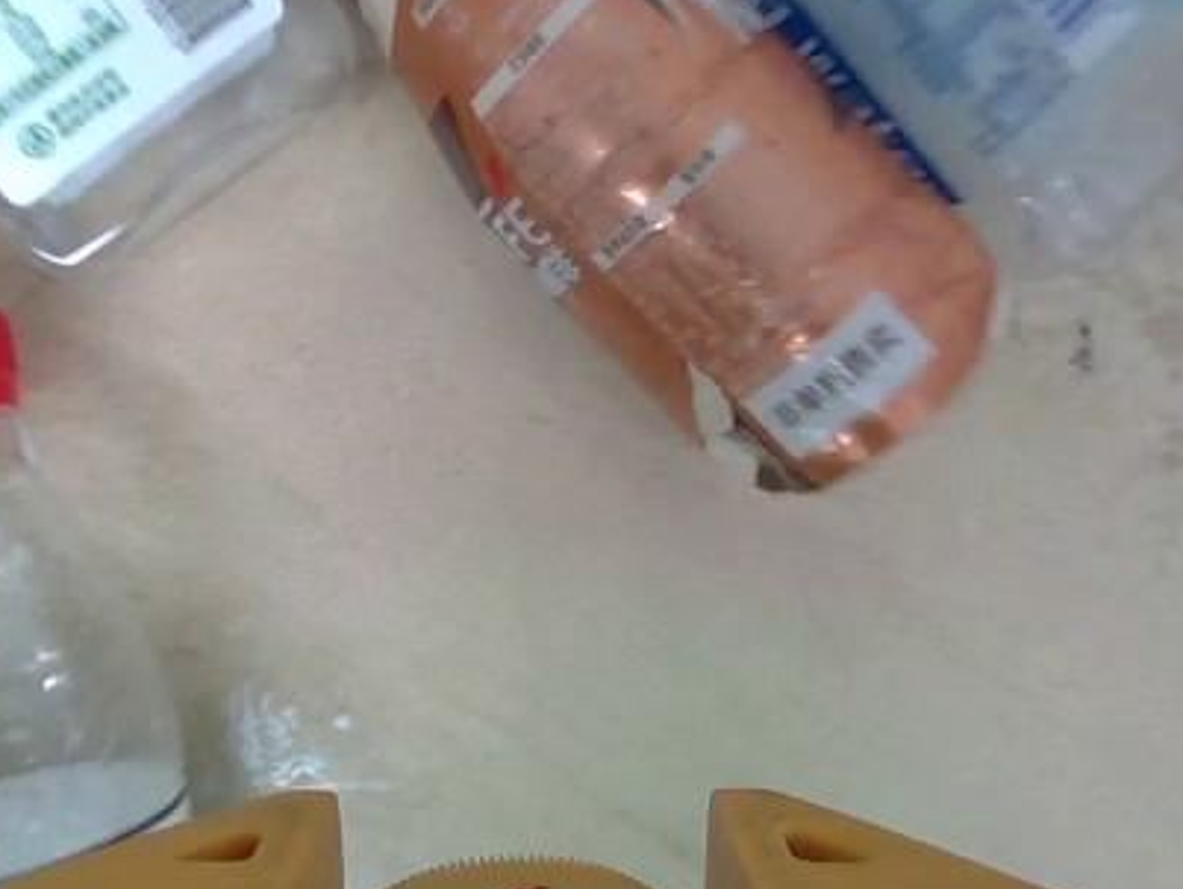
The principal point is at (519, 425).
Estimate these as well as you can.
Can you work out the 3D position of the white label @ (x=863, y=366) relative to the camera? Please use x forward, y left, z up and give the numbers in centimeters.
(17.8, -5.3, 0.9)

